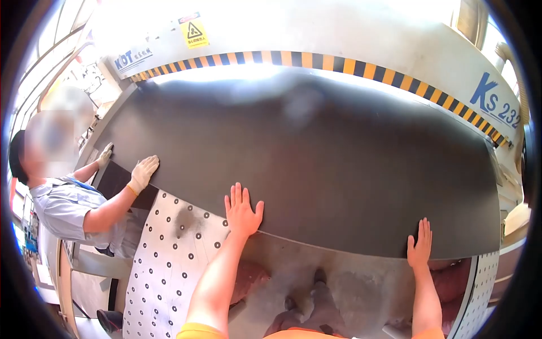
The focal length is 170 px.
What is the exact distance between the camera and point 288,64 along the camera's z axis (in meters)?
0.75

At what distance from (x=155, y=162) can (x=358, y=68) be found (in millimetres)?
1027

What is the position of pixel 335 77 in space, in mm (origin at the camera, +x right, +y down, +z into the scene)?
(293, -401, 693)

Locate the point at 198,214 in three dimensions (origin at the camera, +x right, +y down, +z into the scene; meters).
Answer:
(-0.252, 0.172, 0.542)

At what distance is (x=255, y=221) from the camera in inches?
18.54

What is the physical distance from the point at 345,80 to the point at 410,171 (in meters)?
0.54

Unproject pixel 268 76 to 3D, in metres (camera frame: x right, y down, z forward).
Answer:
(-0.016, -0.429, 0.770)

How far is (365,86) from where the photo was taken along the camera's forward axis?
657 millimetres

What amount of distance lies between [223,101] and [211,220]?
56.6 centimetres

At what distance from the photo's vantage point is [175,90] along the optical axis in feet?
3.25

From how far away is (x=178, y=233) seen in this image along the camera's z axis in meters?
0.51

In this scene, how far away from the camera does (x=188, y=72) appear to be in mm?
963

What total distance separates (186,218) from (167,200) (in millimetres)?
128

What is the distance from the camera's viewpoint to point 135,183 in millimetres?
587

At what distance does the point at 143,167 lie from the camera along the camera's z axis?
23.88 inches

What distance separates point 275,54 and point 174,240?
0.92 m

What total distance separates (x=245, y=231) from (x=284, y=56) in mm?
766

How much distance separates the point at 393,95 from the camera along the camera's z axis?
64.0 cm
